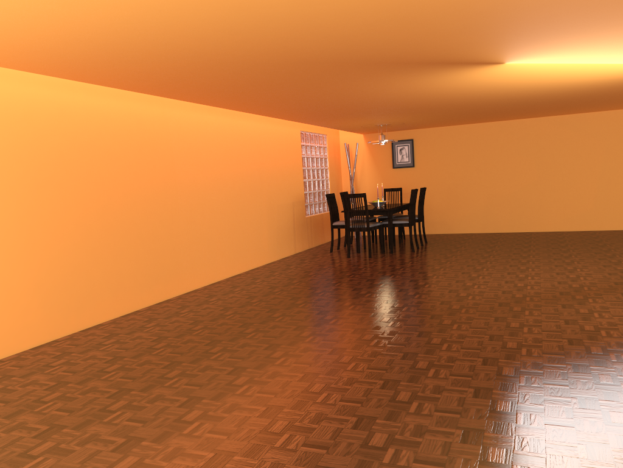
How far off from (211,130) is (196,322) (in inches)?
94.0

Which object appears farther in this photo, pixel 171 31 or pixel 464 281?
pixel 464 281

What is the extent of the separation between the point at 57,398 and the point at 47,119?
2.02 meters

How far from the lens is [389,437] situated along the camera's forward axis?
6.71 ft

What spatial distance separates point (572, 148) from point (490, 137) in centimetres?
118

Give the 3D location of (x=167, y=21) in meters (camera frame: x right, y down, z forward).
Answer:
(-0.63, -0.92, 2.35)

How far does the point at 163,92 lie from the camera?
13.3 feet

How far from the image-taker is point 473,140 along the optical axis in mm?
8437

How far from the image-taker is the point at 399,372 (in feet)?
8.94

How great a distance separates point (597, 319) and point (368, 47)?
221 cm

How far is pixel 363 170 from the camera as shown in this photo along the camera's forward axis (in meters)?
9.18

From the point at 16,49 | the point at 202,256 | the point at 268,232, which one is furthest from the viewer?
the point at 268,232

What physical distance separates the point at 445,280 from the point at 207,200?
2489mm

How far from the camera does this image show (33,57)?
2809 millimetres

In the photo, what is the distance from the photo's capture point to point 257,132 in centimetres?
654

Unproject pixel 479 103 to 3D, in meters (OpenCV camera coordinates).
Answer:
(1.83, -1.43, 5.90)

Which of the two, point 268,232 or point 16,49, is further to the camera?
point 268,232

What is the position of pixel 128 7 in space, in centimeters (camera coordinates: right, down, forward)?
(-72, -90, 214)

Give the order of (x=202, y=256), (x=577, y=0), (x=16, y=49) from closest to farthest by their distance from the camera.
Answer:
(x=577, y=0) < (x=16, y=49) < (x=202, y=256)

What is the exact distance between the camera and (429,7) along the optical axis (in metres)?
2.39

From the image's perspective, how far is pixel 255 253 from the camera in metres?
6.45

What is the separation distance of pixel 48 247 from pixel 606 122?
743cm

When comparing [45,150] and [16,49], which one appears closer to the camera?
[16,49]
